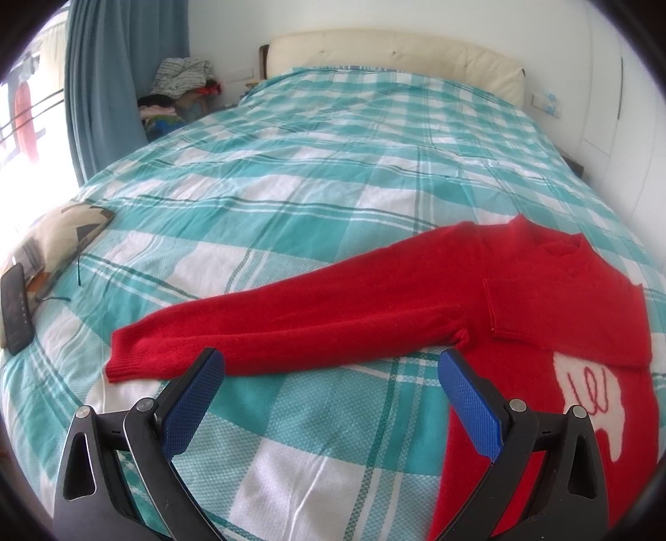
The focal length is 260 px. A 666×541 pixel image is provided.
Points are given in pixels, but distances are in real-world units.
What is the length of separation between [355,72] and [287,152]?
40.77 inches

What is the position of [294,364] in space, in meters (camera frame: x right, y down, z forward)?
(-0.026, 0.066, 0.185)

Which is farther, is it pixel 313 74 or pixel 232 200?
pixel 313 74

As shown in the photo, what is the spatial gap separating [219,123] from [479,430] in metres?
1.214

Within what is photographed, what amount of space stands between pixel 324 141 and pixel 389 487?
0.650m

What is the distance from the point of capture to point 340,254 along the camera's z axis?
266 millimetres

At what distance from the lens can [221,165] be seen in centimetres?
47.0

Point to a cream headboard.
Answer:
(396, 54)

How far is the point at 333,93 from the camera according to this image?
106.2 centimetres

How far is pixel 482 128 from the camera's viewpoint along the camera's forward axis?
32.27 inches

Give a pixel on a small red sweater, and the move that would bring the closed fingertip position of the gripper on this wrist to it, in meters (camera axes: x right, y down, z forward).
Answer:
[541, 300], offset (0.229, -0.009, 0.077)

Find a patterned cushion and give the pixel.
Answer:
(63, 233)

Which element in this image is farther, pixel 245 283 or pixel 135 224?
pixel 135 224

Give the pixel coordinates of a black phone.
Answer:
(17,312)

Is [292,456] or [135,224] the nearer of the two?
[292,456]

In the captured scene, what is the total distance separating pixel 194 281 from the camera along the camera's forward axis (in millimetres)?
251

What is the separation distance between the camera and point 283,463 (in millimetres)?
133

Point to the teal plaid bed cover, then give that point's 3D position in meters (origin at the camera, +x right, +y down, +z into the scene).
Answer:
[312, 175], at (-0.028, -0.165, 0.396)

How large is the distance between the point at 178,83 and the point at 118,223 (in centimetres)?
177.3

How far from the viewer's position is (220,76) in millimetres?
1468

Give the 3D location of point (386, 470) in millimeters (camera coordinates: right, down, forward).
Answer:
(37, 127, 132)

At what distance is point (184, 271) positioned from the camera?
0.260m
